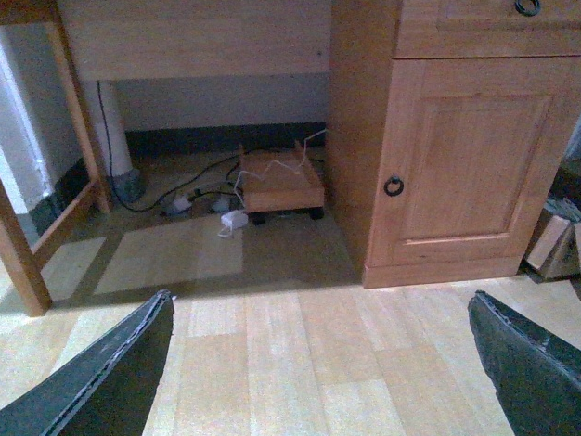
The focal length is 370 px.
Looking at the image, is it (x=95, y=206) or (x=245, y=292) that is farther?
(x=95, y=206)

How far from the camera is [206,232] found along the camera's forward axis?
1150mm

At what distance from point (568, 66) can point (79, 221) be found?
1268mm

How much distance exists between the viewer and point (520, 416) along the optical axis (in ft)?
0.27

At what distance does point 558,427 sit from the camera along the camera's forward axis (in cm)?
7.2

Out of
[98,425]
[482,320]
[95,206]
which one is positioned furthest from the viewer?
[95,206]

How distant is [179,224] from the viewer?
3.912 feet

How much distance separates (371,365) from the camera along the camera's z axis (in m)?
0.74

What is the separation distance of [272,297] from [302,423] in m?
0.33

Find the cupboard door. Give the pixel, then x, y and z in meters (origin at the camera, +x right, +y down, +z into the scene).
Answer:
[464, 173], at (0.366, -0.095, 0.779)

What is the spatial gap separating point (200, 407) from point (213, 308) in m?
0.25

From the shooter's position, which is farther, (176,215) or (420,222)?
(176,215)

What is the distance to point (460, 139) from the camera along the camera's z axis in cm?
74.2

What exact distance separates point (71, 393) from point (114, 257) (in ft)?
3.57

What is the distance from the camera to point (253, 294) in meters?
0.92

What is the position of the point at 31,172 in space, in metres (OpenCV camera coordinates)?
(-0.689, -0.122, 0.970)

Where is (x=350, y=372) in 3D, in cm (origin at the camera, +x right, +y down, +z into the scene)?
(11.8, 30.5, 72.3)

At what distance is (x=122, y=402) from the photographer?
75 mm
